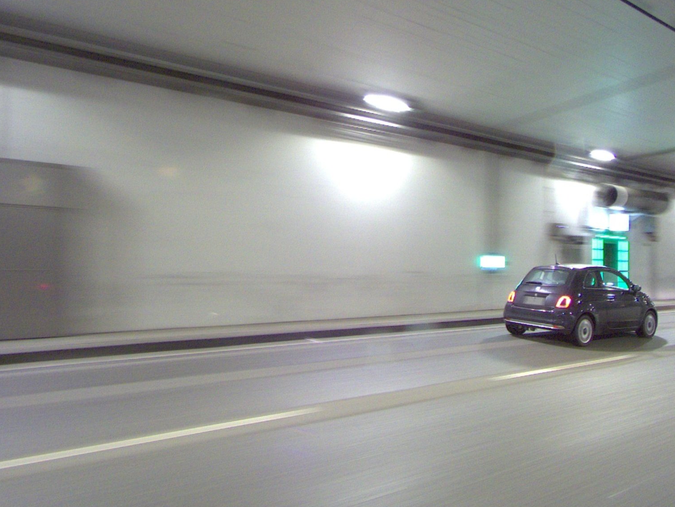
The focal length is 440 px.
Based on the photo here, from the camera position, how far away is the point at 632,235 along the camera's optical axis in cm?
1657

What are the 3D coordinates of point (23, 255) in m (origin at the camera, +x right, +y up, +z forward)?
(-4.95, -0.02, 7.01)

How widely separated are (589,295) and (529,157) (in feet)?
21.7

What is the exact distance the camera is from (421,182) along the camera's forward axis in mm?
11334

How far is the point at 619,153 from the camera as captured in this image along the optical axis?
592 inches

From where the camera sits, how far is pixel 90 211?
7.64 meters

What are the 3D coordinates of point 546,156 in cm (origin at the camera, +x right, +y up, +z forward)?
(641, 285, 1341)

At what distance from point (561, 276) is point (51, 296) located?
29.1 feet

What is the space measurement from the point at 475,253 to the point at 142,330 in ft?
28.5

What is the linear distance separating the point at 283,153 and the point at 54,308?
5.05 meters

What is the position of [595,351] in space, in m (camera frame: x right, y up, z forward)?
(4.27, -1.56, 7.19)

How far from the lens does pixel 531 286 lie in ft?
25.3

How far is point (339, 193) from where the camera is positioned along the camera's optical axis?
33.2 feet

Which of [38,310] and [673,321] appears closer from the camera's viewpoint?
[38,310]

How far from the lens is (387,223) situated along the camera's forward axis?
10.8 meters

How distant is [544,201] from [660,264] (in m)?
7.63

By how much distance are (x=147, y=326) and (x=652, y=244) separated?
60.6 feet

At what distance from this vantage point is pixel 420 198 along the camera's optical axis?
11.3 meters

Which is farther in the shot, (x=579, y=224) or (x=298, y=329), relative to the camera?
(x=579, y=224)

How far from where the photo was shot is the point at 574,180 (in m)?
14.7

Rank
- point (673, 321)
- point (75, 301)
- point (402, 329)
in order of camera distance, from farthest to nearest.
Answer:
1. point (673, 321)
2. point (402, 329)
3. point (75, 301)

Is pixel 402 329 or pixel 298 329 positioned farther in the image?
pixel 402 329

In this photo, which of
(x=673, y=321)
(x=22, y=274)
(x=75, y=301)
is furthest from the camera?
(x=673, y=321)
